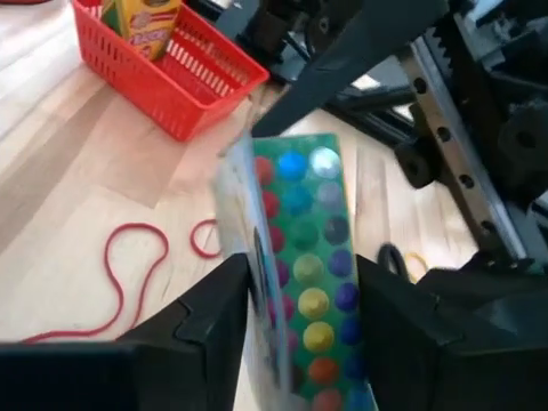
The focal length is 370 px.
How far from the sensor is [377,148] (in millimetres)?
508

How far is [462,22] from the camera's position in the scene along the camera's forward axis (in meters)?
0.125

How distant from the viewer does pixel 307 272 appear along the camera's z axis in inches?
3.43

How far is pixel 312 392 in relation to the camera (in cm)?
8.5

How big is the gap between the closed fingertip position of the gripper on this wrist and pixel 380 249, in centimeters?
28.6

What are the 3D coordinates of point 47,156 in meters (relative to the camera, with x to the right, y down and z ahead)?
(-0.166, -0.036, 0.265)

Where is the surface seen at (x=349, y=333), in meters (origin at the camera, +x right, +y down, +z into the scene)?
(0.018, 0.030, 0.086)

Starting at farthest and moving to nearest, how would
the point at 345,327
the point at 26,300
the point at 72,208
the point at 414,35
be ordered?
the point at 72,208, the point at 26,300, the point at 414,35, the point at 345,327

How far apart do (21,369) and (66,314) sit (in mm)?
206

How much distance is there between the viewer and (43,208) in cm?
24.1

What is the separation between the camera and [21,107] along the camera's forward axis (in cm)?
27.9

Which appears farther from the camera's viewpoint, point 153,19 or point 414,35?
point 153,19

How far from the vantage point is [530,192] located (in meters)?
0.141

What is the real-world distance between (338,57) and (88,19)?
272mm

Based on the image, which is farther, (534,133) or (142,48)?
(142,48)

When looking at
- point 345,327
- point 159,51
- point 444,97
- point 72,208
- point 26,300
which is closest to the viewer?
point 345,327

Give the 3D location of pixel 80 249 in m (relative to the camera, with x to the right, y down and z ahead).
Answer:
(-0.126, 0.029, 0.236)

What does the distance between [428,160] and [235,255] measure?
0.099 m

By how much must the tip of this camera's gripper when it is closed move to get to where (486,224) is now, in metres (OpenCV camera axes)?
(0.077, -0.013, 0.038)

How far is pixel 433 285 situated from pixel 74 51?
365mm

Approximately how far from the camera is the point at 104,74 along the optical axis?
1.090ft

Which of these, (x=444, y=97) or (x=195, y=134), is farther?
(x=195, y=134)

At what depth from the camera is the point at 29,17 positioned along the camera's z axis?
343 millimetres

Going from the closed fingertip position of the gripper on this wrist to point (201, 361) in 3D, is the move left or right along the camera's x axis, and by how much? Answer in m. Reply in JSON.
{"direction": "left", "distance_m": 0.019}

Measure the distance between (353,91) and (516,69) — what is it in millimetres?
396

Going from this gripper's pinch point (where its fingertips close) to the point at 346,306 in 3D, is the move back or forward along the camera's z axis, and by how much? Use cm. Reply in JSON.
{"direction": "back", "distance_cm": 2.3}

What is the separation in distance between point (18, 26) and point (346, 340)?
0.399m
